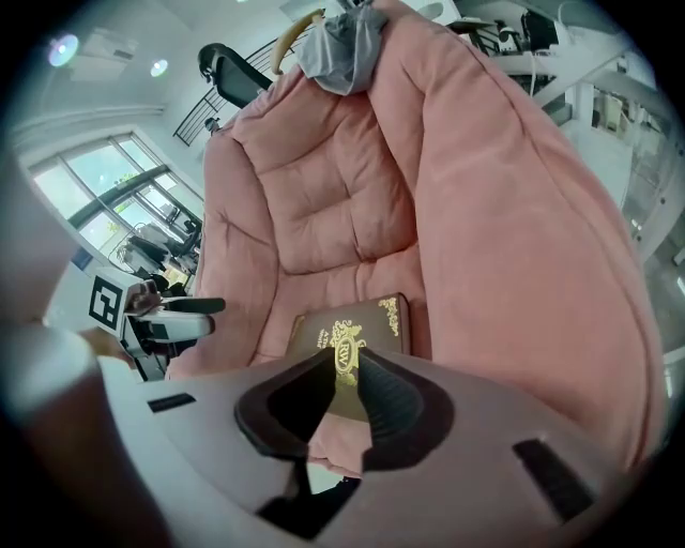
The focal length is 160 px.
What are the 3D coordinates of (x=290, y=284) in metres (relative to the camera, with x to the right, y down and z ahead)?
(-0.136, 0.039, 0.401)

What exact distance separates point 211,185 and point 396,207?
1.603ft

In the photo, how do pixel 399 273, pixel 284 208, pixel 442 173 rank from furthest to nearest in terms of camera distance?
pixel 284 208 > pixel 399 273 > pixel 442 173

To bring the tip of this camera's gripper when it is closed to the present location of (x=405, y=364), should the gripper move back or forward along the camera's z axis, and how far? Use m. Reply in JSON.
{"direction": "back", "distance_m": 0.028}

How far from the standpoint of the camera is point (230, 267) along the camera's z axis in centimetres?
33.7

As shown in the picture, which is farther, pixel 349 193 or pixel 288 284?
pixel 288 284

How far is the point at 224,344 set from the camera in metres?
0.28

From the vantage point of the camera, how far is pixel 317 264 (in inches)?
15.52

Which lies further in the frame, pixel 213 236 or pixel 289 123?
pixel 213 236

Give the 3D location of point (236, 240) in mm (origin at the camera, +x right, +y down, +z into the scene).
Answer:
(-275, -73, 364)

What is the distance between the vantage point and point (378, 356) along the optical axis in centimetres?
9.3

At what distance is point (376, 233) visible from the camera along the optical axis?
30.4 centimetres

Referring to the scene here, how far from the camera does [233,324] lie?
303mm

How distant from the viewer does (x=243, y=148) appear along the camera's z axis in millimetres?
354

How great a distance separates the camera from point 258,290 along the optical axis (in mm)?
363

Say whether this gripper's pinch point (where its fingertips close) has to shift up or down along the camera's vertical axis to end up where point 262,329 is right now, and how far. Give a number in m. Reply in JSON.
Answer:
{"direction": "down", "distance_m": 0.092}

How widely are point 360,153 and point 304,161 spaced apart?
15.0 centimetres

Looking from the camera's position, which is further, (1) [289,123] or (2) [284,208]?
(2) [284,208]

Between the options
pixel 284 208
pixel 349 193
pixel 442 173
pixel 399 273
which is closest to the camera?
pixel 442 173

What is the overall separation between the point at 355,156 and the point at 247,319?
415 mm

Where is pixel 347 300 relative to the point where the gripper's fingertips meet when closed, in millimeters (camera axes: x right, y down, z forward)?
(14, 9, 210)

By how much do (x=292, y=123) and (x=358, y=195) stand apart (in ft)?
0.75

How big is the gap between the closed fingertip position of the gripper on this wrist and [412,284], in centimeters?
17.8

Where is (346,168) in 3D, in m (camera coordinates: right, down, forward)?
(0.005, -0.205, 0.299)

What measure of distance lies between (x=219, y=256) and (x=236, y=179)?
0.22 metres

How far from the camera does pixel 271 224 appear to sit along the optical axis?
0.42 metres

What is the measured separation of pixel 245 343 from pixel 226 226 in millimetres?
295
